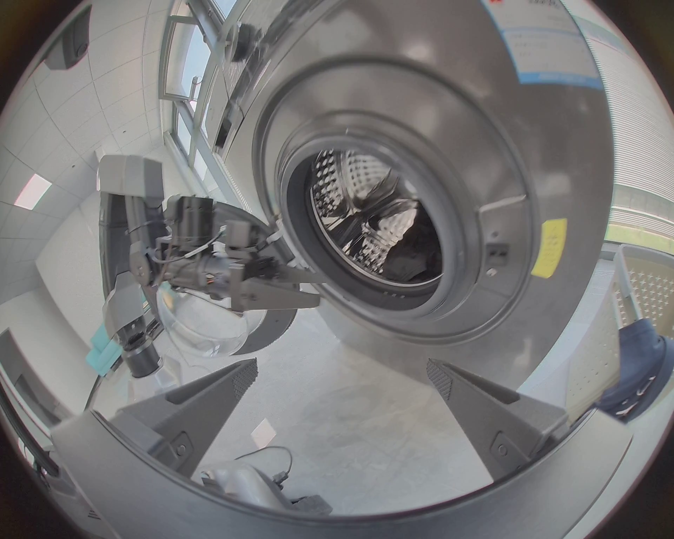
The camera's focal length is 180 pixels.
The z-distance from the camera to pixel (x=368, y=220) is 60.9 cm.
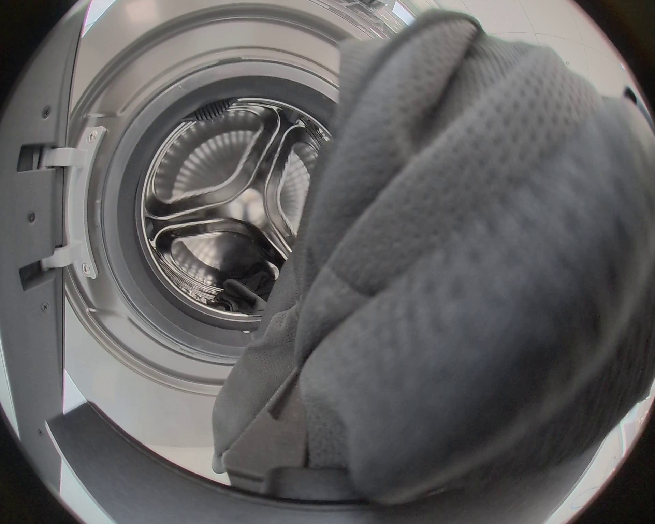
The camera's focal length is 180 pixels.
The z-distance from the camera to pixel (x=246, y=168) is 34.8 cm.
